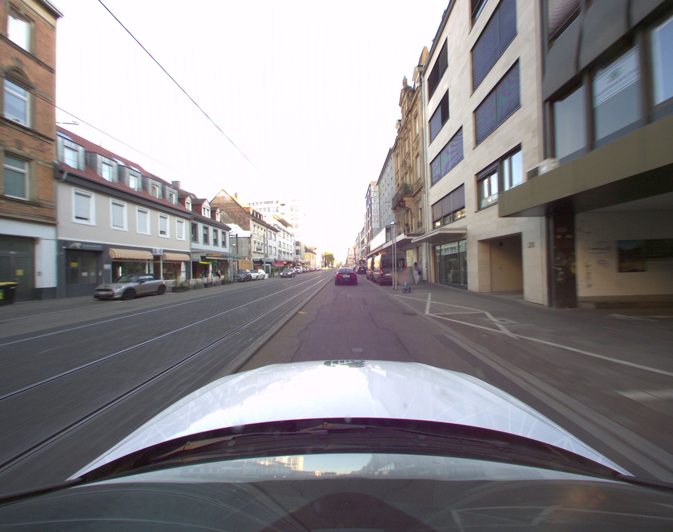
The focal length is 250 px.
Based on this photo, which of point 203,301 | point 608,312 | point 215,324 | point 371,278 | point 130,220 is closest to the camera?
point 215,324

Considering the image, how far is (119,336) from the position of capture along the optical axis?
570cm

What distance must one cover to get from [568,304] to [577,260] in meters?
1.42

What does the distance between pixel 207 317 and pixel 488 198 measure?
41.8 feet

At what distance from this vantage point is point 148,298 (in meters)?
15.4

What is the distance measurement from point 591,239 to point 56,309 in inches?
854

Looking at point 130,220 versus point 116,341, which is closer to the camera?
point 116,341

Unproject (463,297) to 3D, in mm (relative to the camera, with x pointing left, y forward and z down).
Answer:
(-5414, 11191, 1463)

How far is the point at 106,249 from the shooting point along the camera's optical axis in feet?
57.0

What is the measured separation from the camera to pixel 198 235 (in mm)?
28466

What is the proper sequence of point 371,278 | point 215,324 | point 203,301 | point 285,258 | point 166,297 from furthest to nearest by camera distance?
point 285,258
point 371,278
point 166,297
point 203,301
point 215,324

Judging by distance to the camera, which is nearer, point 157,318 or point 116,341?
point 116,341

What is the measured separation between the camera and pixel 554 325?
608cm

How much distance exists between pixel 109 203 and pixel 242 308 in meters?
16.5

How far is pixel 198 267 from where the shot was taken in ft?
92.9

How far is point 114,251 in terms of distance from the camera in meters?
17.8

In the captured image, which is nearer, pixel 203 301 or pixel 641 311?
pixel 641 311

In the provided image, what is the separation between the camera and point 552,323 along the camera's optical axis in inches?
246

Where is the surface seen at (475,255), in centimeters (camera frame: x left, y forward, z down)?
(-684, 1282, -43)

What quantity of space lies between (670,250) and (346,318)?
34.3 feet

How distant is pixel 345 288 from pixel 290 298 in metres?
6.72

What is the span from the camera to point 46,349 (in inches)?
193

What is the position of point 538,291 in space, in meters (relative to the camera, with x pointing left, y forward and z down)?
(-6.84, 8.73, 0.93)
